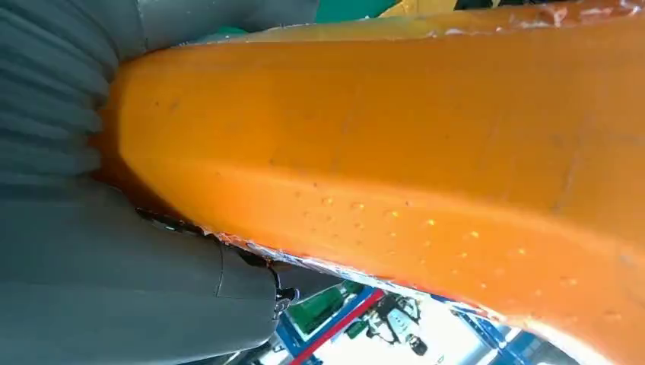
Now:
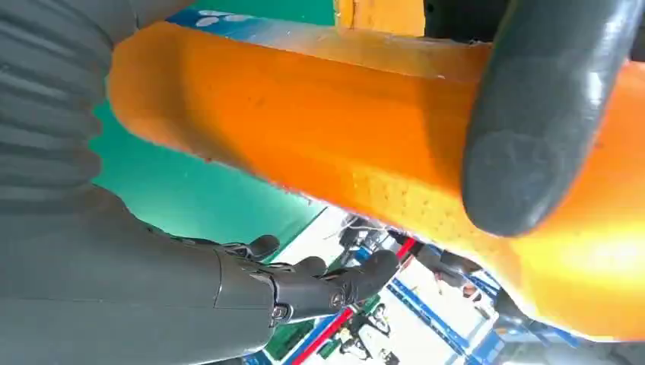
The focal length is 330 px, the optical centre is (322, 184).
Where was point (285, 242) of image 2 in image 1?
hidden
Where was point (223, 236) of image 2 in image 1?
hidden
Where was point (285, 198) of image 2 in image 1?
hidden
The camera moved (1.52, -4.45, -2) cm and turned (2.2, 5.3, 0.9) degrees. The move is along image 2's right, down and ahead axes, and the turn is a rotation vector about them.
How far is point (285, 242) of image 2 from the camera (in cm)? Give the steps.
Same point in image 1: hidden, so can't triangulate
Depth ≈ 85.7 cm
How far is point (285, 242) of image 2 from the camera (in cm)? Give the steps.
Same point in image 1: hidden, so can't triangulate
Depth ≈ 86.4 cm
